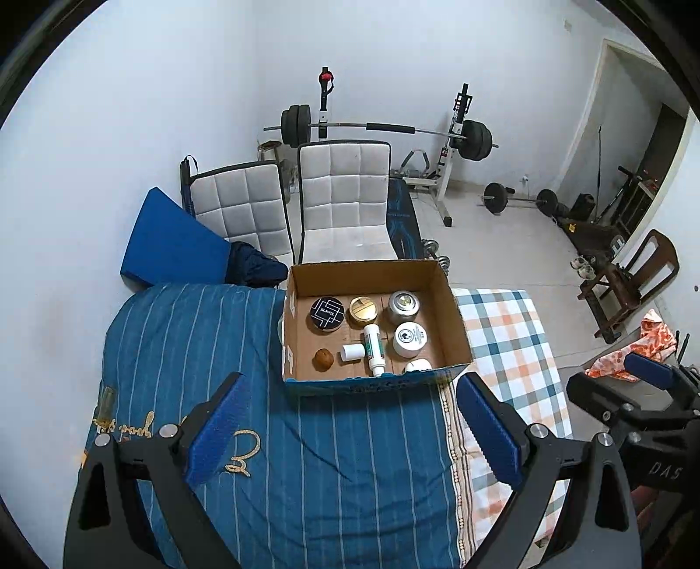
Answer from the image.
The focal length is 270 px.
The distance from the camera to the surface at (188, 314) minus the distance to the surface at (360, 487) comes out to 0.163 m.
Measured point to point, the surface at (271, 427) and the surface at (168, 379) are 0.254 m apart.
Given the surface at (264, 75) and the surface at (271, 427), the farther one from the lens is the surface at (264, 75).
The distance between the camera and the surface at (199, 237) comes out to 0.812 m.
Measured point to point, the surface at (188, 314) and the surface at (199, 237) are 0.384 m apart.
As the crow flies, the surface at (422, 501) to the surface at (360, 487) is 0.120 m.
